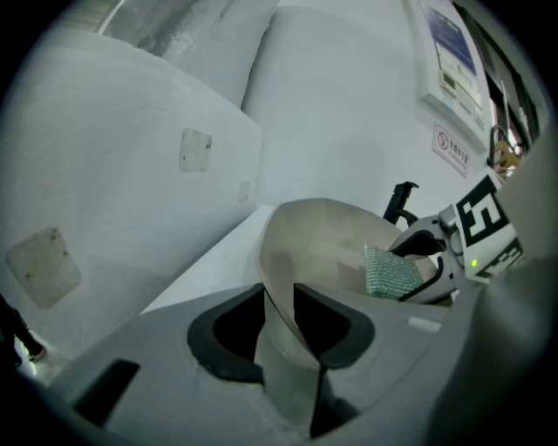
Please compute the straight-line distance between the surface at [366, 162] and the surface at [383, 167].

Around 5.8 cm

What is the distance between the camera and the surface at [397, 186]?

Around 26.1 cm

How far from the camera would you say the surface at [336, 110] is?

Around 29.7 cm

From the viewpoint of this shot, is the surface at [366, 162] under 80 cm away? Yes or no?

Yes

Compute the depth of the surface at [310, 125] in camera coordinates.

Around 32.5 cm

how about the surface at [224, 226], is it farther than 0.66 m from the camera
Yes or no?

No

